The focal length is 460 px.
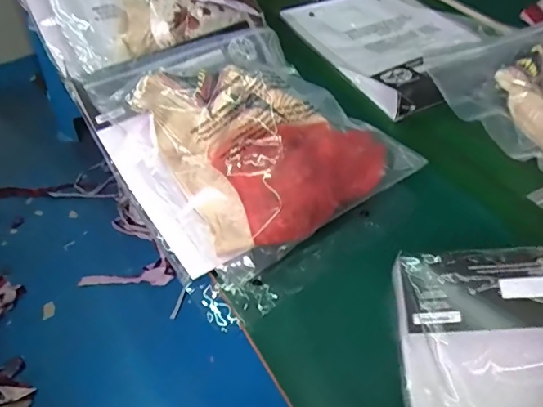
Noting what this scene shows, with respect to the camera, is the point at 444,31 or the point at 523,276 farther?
the point at 444,31

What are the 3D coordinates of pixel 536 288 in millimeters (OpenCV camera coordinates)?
(250, 80, 431)

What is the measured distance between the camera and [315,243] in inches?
21.65

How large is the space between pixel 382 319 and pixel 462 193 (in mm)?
200

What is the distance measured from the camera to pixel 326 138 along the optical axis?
0.563 meters

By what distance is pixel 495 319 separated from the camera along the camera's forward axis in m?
0.433

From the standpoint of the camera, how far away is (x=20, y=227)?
1532 millimetres

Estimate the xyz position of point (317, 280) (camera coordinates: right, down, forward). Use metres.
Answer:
(0.052, 0.086, 0.513)

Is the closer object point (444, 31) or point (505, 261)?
point (505, 261)

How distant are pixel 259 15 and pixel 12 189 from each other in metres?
1.325

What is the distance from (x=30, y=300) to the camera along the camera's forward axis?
4.498ft

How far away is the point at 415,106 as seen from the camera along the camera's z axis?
690mm

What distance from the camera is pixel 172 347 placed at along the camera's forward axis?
4.138 feet

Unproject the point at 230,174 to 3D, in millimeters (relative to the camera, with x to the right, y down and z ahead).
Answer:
(-51, -36, 562)

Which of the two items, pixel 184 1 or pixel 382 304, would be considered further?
pixel 184 1

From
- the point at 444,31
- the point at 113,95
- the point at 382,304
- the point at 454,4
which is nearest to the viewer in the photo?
the point at 382,304

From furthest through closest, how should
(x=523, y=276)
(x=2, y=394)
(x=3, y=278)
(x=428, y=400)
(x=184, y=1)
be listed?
(x=3, y=278), (x=2, y=394), (x=184, y=1), (x=523, y=276), (x=428, y=400)

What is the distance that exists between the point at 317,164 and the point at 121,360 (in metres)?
1.012

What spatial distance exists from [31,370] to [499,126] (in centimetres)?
126.3

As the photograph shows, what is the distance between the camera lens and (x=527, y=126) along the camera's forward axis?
642 millimetres

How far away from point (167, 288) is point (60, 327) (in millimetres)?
319

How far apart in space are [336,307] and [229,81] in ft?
1.120

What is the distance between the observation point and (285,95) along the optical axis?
615mm
